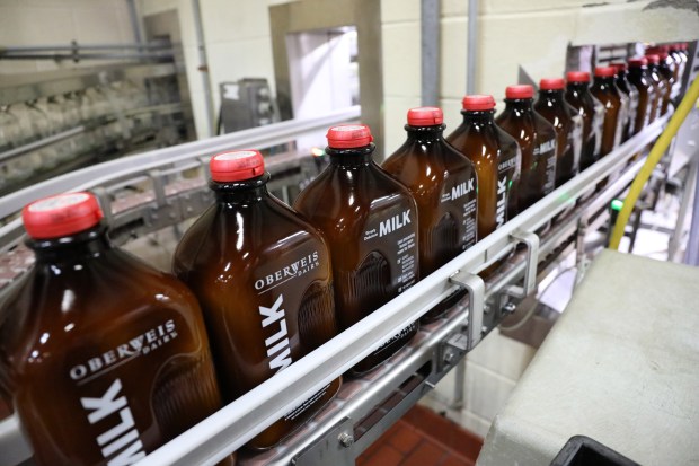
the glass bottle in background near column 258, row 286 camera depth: 460 millimeters.
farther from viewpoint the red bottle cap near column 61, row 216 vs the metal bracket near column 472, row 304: The metal bracket.
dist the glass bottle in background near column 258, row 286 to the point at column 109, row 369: 122 millimeters.
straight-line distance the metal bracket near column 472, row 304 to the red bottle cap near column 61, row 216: 407 millimeters.
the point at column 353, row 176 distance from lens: 545 millimeters.
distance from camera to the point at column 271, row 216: 472 millimeters.
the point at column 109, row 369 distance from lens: 395 millimeters.
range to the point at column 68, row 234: 379 millimeters.
